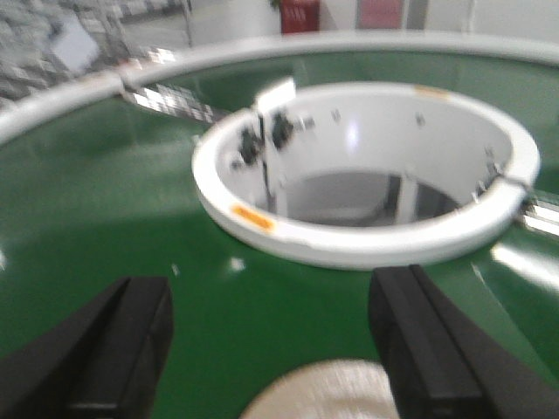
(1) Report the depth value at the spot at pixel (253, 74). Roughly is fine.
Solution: 1284 mm
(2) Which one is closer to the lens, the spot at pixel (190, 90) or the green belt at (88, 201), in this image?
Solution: the green belt at (88, 201)
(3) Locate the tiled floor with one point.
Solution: no tiled floor in view
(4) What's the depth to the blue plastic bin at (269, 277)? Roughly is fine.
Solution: not in the image
